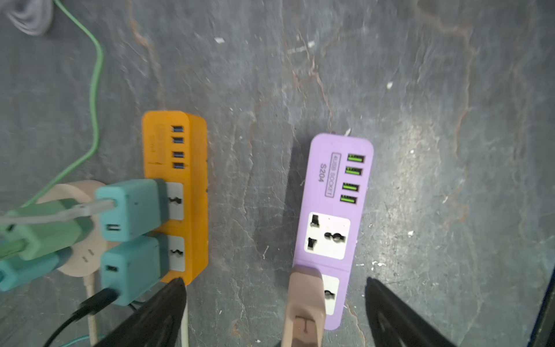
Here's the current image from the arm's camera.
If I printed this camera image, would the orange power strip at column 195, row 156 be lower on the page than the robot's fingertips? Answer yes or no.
No.
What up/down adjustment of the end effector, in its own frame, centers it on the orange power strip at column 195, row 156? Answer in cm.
up: 2.1
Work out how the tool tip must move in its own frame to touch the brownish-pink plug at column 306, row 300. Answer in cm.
right: 2.2 / down: 4.0 / forward: 1.9
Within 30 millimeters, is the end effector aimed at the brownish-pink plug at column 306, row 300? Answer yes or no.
No.
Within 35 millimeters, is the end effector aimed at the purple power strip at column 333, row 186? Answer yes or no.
No.
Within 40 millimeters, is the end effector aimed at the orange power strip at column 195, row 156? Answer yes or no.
No.
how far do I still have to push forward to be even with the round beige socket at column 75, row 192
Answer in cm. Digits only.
11.9
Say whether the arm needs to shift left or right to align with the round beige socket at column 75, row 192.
left
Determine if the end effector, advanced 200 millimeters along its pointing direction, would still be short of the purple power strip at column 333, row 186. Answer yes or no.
No.
